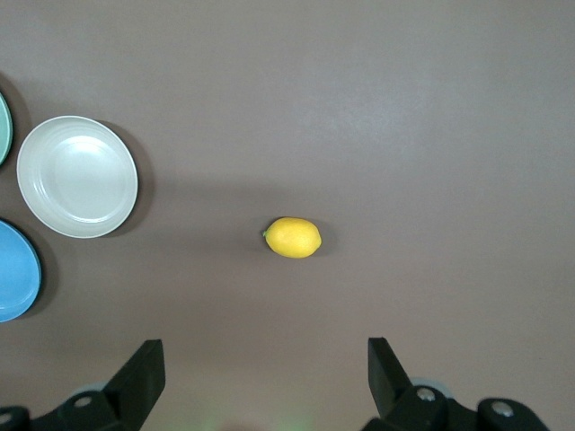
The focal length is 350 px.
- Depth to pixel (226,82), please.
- 542 millimeters.
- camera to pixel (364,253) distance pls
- 588 millimeters.
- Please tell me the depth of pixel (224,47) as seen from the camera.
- 532 millimeters.
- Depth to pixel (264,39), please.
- 528 millimeters.
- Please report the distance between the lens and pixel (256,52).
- 532 millimeters.
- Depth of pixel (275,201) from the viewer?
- 577 millimeters.
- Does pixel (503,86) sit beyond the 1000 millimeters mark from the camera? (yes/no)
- No.
